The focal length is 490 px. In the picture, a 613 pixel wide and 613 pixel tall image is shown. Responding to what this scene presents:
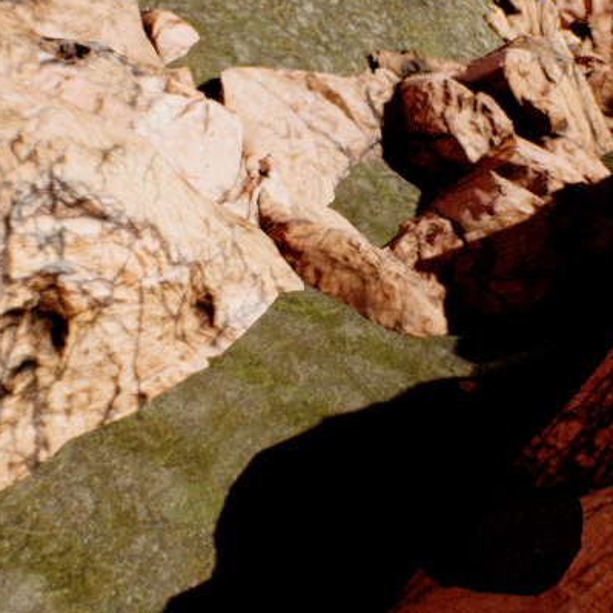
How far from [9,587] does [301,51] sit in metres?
25.8

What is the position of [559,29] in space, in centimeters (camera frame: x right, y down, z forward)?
(3067, -3351, 5342)

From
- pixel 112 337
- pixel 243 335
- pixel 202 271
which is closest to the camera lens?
pixel 112 337

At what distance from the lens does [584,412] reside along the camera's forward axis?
9.82m

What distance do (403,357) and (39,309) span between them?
10062mm

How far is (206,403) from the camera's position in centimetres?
1395

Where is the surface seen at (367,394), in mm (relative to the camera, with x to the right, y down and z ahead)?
(1870, 2520, 14761)

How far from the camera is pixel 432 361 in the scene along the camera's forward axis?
51.8ft

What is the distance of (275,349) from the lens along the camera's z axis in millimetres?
15558

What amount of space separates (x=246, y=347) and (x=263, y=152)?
8.78 metres

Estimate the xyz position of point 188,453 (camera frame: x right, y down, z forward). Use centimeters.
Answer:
(-282, 353, 1294)

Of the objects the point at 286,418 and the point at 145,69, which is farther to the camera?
the point at 145,69

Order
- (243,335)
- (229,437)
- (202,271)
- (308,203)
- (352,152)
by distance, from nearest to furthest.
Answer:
1. (229,437)
2. (202,271)
3. (243,335)
4. (308,203)
5. (352,152)

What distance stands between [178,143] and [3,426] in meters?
9.93

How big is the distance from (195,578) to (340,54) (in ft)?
88.5

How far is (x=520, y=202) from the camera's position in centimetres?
1905

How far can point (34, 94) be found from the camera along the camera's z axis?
39.9 feet

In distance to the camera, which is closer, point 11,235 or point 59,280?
point 11,235

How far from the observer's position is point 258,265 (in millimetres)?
16586

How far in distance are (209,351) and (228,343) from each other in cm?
58

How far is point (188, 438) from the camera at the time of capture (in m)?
13.2

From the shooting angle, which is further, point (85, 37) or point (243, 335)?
point (85, 37)

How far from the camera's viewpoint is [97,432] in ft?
43.1
